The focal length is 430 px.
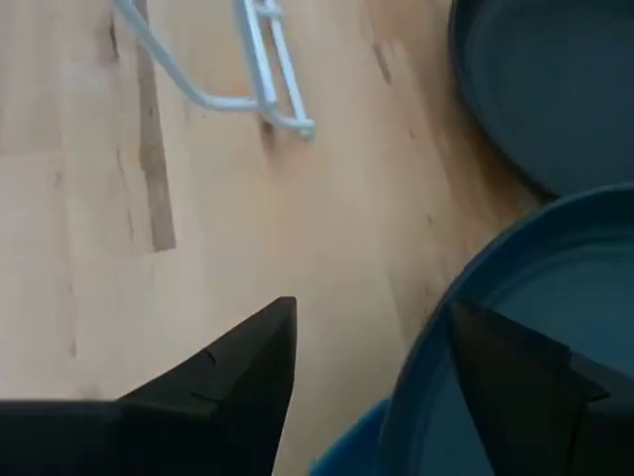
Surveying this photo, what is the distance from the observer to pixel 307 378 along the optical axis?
19.2 cm

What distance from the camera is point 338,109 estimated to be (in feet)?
0.810

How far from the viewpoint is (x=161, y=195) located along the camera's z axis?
0.221m

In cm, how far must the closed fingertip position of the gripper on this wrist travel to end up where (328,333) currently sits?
9.5

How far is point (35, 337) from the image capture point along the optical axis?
19.2cm

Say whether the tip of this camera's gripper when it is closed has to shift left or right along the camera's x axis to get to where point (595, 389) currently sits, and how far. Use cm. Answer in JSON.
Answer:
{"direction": "right", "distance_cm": 2.4}

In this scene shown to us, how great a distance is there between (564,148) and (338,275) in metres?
0.155

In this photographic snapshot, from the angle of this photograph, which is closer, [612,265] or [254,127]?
[612,265]

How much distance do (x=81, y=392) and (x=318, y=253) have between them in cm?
12.0

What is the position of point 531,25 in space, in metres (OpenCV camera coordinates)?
(0.141, -0.139, 0.272)

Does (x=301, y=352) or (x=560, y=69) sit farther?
(x=560, y=69)

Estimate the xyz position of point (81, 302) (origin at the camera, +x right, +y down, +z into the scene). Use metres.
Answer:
(-0.107, 0.029, 0.199)

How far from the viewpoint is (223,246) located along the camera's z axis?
21.3 cm

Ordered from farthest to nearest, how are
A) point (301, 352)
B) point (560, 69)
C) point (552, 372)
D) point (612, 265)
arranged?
1. point (560, 69)
2. point (301, 352)
3. point (612, 265)
4. point (552, 372)

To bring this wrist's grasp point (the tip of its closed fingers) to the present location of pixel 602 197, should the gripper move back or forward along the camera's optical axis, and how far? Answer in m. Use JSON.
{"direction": "forward", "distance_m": 0.027}

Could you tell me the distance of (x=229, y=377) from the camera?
0.064 meters

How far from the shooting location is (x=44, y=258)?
0.205 metres

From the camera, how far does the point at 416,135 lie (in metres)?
0.244

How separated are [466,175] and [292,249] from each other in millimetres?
107

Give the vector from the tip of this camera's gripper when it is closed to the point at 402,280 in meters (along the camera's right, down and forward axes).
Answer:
(0.027, 0.001, 0.103)

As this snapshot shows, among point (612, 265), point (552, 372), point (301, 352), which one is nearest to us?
point (552, 372)

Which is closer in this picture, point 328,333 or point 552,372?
point 552,372

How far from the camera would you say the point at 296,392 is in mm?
190

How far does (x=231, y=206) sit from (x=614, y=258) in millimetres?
169

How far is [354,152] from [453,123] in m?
0.064

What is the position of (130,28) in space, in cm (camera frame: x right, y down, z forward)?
(-10.8, -12.1, 25.3)

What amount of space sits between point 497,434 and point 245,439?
0.048 meters
